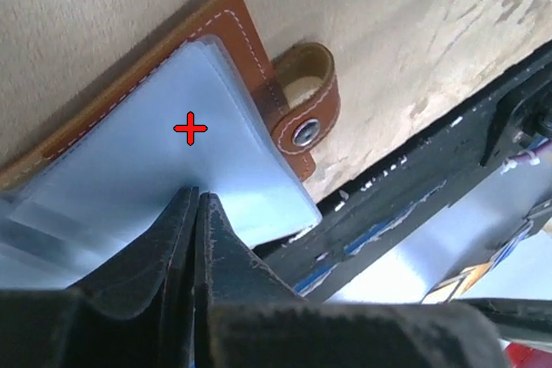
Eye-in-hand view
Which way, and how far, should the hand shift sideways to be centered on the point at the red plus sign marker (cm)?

left 0.1 cm

